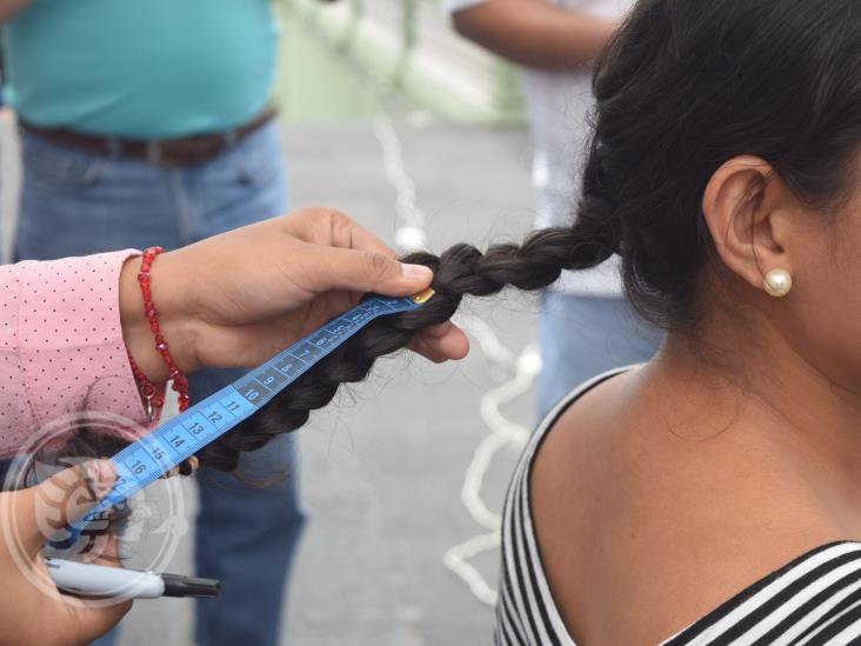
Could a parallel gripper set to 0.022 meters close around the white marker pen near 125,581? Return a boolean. True
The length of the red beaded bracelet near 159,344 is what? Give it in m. I'd guess 0.070 meters.
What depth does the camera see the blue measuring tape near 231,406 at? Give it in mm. The camera is 731 millimeters from the blue measuring tape near 231,406.
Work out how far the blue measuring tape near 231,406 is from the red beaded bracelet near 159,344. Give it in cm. Roughly 9.3 centimeters in a straight line.
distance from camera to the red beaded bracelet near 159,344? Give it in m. Close to 0.811 meters.
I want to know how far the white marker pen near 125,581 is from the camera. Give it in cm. Looks like 70.5 centimeters.
